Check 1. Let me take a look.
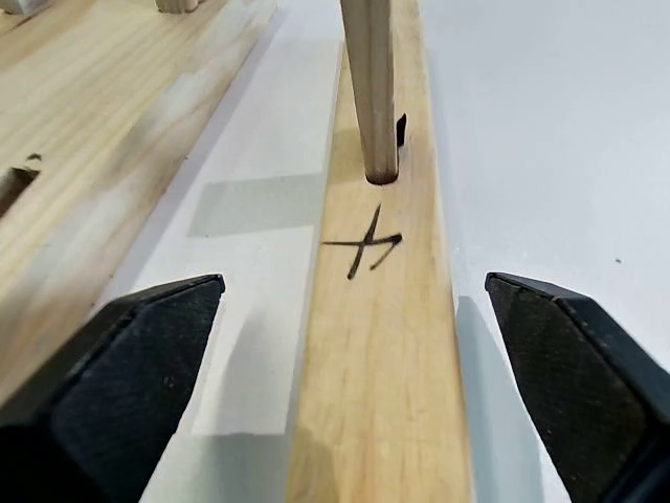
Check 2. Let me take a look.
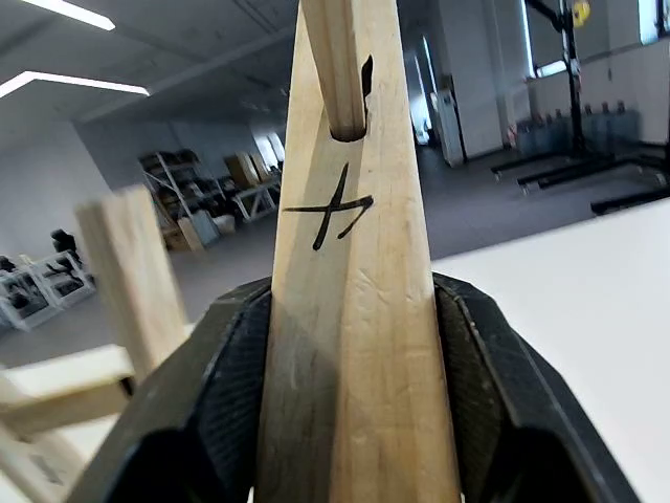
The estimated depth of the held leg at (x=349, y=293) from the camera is 8.1 centimetres.
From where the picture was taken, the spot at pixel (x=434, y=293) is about 8.0 centimetres away.
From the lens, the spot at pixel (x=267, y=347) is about 7.9 centimetres away.
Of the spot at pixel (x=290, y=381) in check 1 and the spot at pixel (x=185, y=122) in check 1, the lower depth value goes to the spot at pixel (x=290, y=381) in check 1.
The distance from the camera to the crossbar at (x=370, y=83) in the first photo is 8.3 centimetres.
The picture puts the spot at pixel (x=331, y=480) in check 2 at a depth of 6.6 centimetres.
